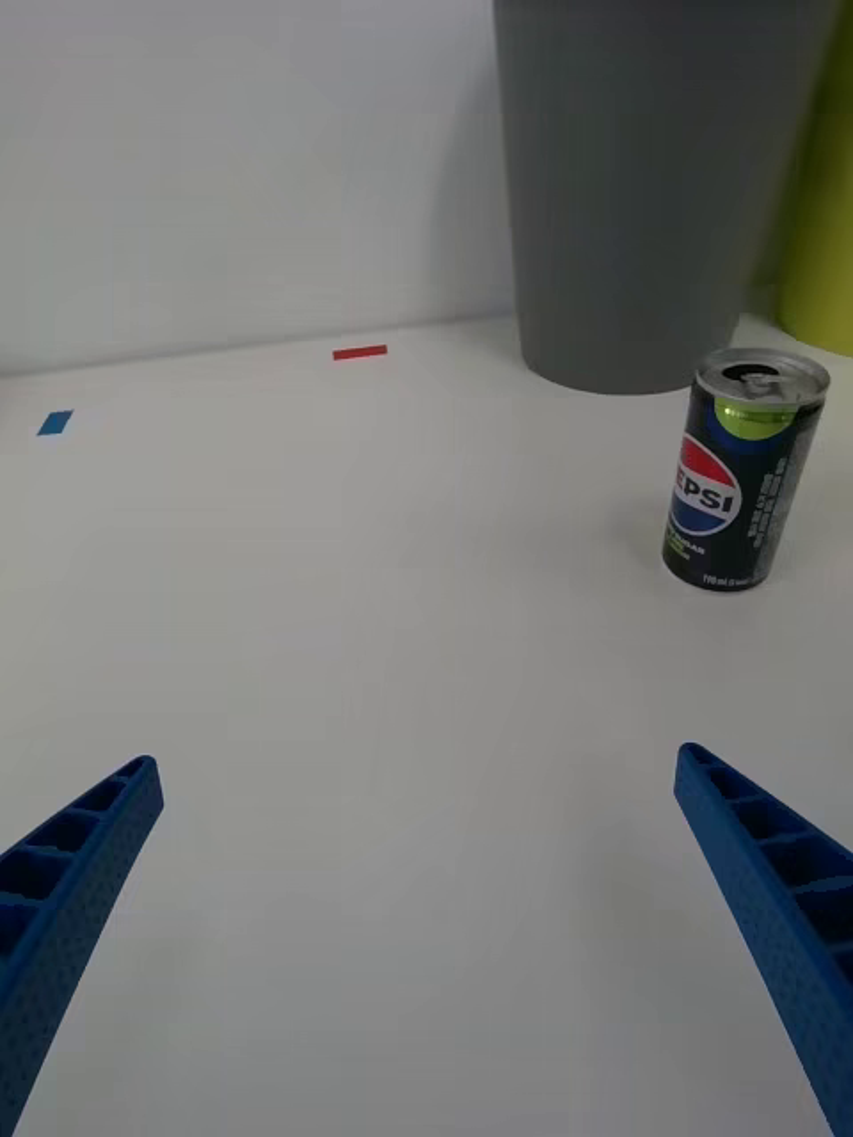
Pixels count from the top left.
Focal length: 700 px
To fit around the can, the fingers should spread 0.05 meters.
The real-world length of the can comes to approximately 0.11 meters.
